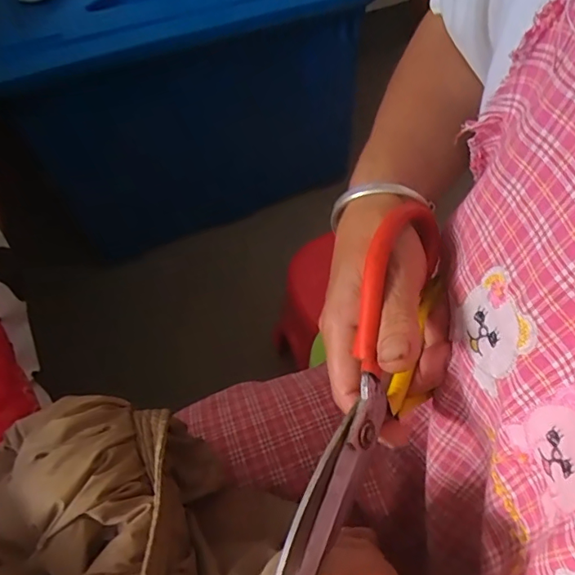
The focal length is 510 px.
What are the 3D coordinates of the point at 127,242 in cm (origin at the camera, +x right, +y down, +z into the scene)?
(-39.2, -11.0, 132.3)

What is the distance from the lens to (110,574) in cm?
25.3

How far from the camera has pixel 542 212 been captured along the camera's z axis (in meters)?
0.207

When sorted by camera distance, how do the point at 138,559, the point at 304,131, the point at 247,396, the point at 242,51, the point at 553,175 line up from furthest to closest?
the point at 304,131, the point at 242,51, the point at 247,396, the point at 138,559, the point at 553,175

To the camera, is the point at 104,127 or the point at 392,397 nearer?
the point at 392,397

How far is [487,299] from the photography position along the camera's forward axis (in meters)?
0.233

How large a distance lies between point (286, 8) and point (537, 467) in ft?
2.998

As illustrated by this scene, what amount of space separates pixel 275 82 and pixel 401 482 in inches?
36.21

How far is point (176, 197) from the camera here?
1270 mm

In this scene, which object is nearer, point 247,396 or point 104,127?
point 247,396

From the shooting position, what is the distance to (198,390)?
1275 millimetres

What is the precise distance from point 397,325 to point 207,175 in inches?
42.70

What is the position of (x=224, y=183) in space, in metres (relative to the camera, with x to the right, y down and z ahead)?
(-0.151, -0.257, 1.303)

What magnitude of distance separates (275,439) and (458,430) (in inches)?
6.34

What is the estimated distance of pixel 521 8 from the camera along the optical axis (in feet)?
0.776

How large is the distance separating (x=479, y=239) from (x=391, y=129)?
0.392ft

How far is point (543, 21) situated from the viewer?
8.22 inches

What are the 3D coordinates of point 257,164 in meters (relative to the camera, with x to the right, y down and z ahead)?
(-0.068, -0.304, 1.296)

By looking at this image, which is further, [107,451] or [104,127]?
[104,127]

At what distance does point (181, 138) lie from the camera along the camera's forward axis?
43.77 inches

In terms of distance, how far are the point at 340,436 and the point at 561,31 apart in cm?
19.9

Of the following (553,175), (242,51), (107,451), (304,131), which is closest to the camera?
(553,175)

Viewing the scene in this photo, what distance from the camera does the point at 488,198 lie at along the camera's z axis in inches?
9.36
